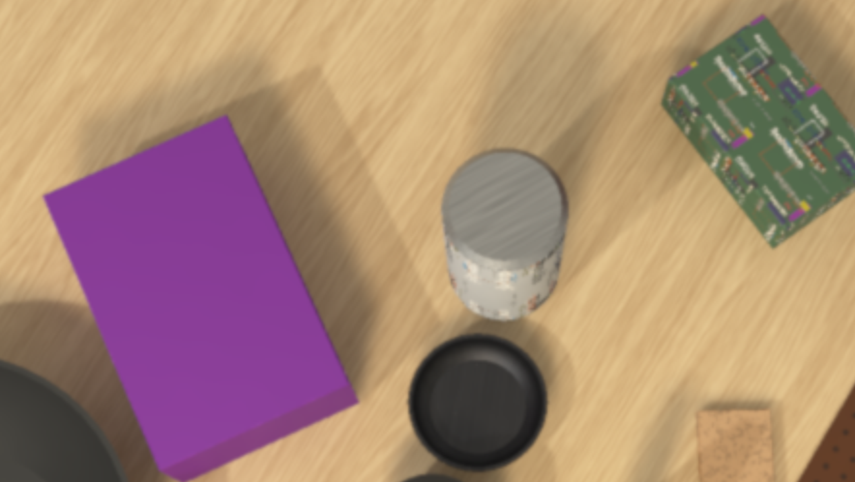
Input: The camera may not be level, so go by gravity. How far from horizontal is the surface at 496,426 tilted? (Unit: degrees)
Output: Approximately 0°.
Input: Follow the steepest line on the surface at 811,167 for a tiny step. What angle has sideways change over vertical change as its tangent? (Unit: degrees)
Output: Approximately 90°.
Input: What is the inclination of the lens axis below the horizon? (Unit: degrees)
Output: Approximately 74°.
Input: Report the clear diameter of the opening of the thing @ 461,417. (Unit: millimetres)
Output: Approximately 75 millimetres.
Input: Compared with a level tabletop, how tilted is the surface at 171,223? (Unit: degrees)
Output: Approximately 0°.
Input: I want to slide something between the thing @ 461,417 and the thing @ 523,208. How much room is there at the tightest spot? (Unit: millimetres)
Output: Approximately 13 millimetres.
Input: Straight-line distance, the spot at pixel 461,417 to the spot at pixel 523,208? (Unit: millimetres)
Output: Approximately 151 millimetres.
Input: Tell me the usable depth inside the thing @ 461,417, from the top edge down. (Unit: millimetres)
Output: Approximately 15 millimetres.
